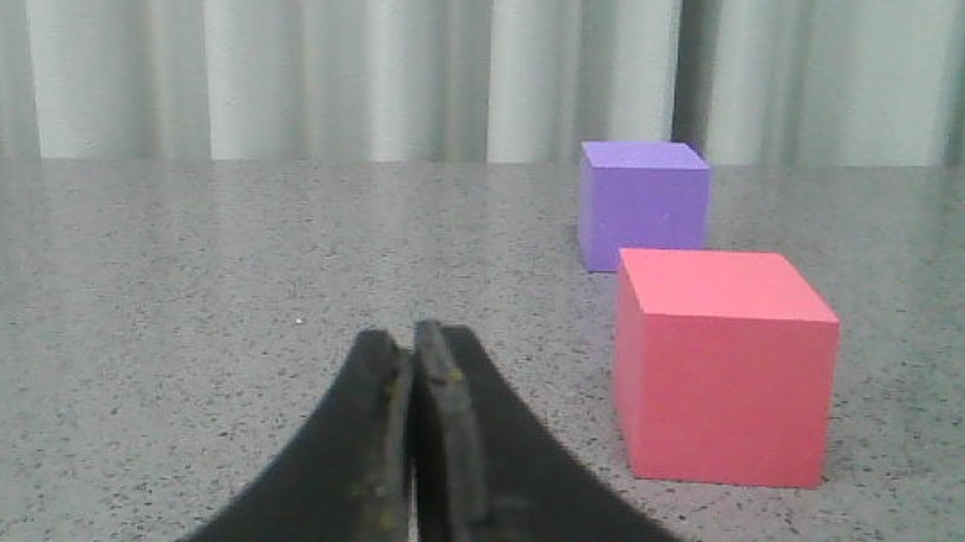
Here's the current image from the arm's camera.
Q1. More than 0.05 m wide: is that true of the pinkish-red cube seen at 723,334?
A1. Yes

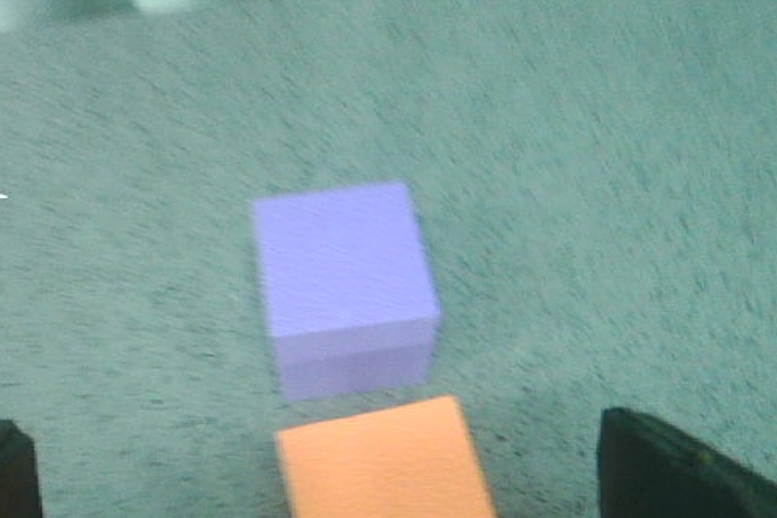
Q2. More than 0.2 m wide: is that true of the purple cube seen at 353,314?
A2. No

